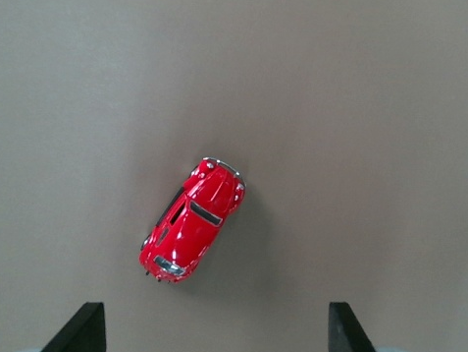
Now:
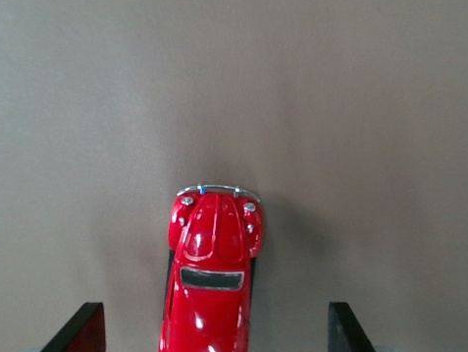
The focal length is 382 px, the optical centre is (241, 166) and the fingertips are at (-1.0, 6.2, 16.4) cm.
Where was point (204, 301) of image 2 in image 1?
[195, 224]
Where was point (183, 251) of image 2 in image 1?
[196, 192]
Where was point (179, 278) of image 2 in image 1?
[188, 205]
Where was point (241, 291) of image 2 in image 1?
[217, 228]
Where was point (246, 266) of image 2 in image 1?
[224, 217]
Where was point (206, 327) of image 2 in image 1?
[189, 239]
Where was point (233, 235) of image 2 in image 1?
[226, 197]
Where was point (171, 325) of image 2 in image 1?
[168, 229]
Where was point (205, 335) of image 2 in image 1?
[186, 243]
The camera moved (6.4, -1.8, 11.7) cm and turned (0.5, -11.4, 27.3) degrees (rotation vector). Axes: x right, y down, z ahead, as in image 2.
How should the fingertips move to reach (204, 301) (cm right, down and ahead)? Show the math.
Same point in image 1: (195, 224)
Lens distortion: small
Corrected for the turn = (195, 224) rotated by (-0.5, 11.4, -27.3) degrees = (301, 224)
Disparity in x = 301 - 204 = 97 px
Pixels from centre = 301 - 241 = 60 px
Depth = (focal length * move right - pixels from centre * move ahead) / disparity = (382 * 6.4 - 60 * 11.7) / 97 = (2444.8 - 702) / 97 = 1742.8 / 97 = 18.0 cm
Right of the camera = (x - centre x) * depth / focal length = (204 - 241) * 18.0 / 382 = -1.7 cm
Down from the camera = (y - centre y) * depth / focal length = (301 - 166) * 18.0 / 382 = 6.4 cm
Offset = (right, down, depth) - fingertips = (-1.7, 6.4, 18.0) - (-1.0, 6.2, 16.4) = (-0.7, 0.2, 1.6) cm
If I closed now, would that point be between the fingertips? maybe
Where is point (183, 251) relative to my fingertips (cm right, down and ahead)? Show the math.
Same point in image 1: (196, 192)
Lens distortion: small
Corrected for the turn = (196, 192) rotated by (-0.5, 11.4, -27.3) degrees = (287, 195)
Disparity in x = 287 - 183 = 104 px
Pixels from centre = 287 - 241 = 46 px
Depth = (focal length * move right - pixels from centre * move ahead) / disparity = (382 * 6.4 - 46 * 11.7) / 104 = (2444.8 - 538.2) / 104 = 1906.6 / 104 = 18.3 cm
Right of the camera = (x - centre x) * depth / focal length = (183 - 241) * 18.3 / 382 = -2.8 cm
Down from the camera = (y - centre y) * depth / focal length = (251 - 166) * 18.3 / 382 = 4.1 cm
Offset = (right, down, depth) - fingertips = (-2.8, 4.1, 18.3) - (-1.0, 6.2, 16.4) = (-1.8, -2.1, 1.9) cm
If I closed now, would that point be between the fingertips? no
